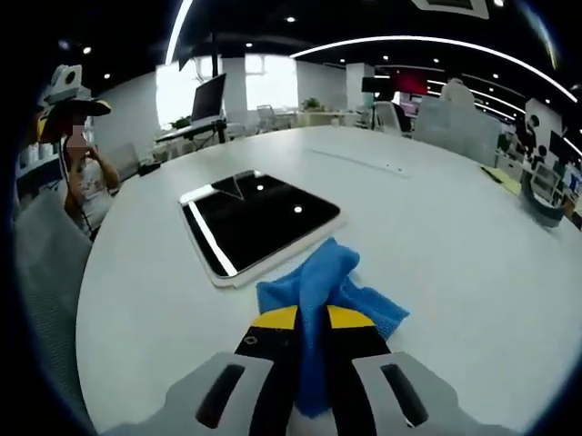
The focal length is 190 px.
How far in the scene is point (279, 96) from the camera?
4448mm

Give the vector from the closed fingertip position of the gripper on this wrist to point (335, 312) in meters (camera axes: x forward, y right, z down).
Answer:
(-0.032, 0.006, -0.007)

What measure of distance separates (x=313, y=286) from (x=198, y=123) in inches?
42.12

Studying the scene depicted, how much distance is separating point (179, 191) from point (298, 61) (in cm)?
611.9

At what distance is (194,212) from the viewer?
24.0 cm

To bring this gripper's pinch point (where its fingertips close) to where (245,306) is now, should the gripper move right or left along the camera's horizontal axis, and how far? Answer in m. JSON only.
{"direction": "left", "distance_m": 0.055}

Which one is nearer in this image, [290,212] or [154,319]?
[154,319]

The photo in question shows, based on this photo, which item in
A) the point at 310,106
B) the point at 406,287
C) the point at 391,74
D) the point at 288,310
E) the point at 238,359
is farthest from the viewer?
the point at 310,106

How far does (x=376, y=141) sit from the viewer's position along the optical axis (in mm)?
645

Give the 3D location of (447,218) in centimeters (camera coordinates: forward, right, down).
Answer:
(21.2, 20.0, -0.7)

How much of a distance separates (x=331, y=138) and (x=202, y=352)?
72.7cm

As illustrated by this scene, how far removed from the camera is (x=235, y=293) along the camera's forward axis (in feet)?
0.455

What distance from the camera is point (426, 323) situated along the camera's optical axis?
0.104 m

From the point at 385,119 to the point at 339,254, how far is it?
223.1 centimetres

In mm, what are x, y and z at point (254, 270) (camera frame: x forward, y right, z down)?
(155, -42, 40)

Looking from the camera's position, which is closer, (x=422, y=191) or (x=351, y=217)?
(x=351, y=217)

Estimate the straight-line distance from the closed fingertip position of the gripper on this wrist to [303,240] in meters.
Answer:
0.071

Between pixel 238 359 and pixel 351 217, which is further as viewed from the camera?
pixel 351 217

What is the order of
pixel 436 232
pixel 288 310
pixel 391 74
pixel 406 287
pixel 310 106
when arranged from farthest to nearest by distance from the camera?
pixel 310 106 > pixel 391 74 > pixel 436 232 > pixel 406 287 > pixel 288 310

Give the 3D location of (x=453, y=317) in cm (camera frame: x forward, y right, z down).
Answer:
(10.2, 11.7, 7.4)

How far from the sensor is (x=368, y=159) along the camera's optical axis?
421mm

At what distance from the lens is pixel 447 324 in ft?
0.323

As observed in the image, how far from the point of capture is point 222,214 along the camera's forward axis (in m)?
0.230

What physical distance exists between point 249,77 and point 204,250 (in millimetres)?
5367

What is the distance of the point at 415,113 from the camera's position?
2139 mm

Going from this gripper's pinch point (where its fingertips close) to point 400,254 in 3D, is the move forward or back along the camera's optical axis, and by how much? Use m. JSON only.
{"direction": "forward", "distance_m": 0.038}

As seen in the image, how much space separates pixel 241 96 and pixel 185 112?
148.3 centimetres
